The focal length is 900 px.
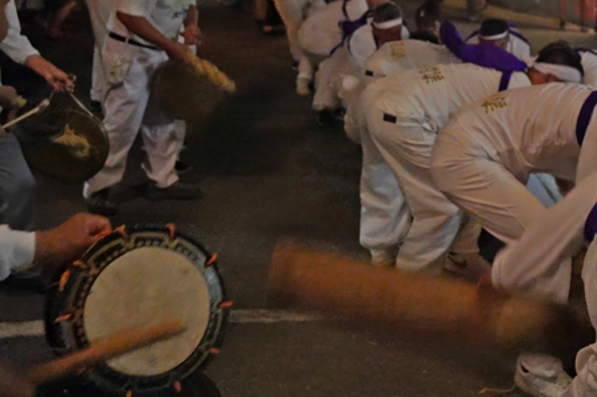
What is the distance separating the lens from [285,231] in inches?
242

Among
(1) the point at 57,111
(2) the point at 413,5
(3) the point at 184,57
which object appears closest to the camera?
(1) the point at 57,111

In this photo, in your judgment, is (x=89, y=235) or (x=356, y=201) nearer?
(x=89, y=235)

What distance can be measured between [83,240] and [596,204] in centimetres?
142

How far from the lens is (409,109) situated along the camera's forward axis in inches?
200

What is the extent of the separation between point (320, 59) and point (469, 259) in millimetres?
4681

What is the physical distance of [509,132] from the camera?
4368 mm

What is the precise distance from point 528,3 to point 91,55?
34.8 ft

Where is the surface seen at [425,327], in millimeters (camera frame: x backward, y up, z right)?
(-3904, -555, 551)

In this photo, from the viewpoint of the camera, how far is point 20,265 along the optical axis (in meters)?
2.17

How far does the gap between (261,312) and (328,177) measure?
104 inches

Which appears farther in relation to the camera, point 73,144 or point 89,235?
point 73,144

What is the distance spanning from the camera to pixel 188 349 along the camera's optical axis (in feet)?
11.2

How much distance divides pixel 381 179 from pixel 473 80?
95 cm

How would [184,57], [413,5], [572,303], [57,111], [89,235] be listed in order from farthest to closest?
1. [413,5]
2. [184,57]
3. [57,111]
4. [572,303]
5. [89,235]

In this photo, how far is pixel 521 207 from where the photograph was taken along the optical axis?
169 inches

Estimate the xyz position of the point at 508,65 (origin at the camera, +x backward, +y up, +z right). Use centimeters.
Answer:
(-512, 76, 121)

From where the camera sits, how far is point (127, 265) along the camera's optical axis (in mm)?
3262

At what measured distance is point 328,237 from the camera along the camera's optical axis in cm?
608

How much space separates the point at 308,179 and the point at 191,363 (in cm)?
397

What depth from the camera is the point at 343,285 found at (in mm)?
3743

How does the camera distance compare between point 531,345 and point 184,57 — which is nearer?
point 531,345

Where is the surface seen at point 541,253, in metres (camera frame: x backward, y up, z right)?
(-2.86, -0.18, 0.78)
